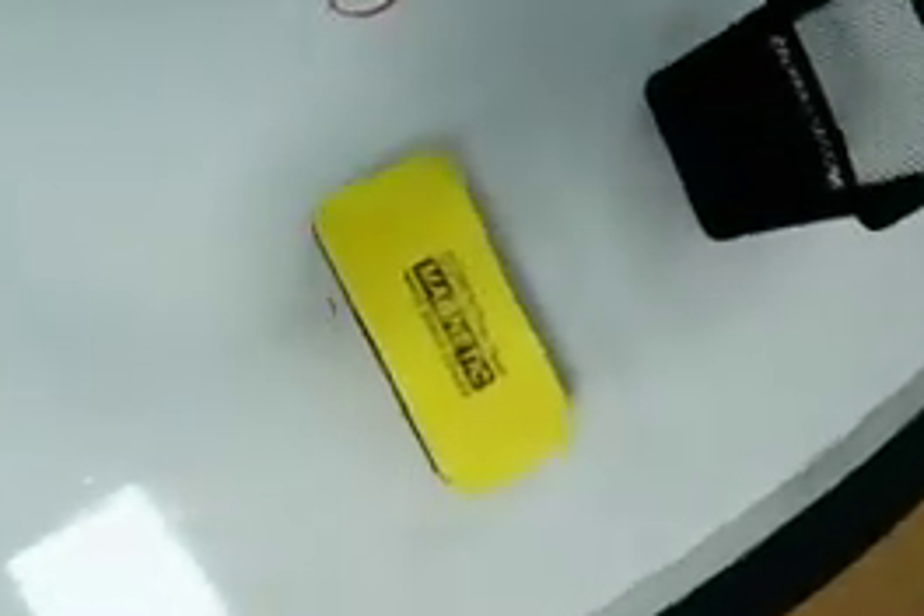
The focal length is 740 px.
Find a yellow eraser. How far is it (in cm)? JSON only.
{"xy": [404, 239], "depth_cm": 23.6}
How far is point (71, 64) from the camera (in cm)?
23.9
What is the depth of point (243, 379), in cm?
25.6
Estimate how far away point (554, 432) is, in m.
0.25
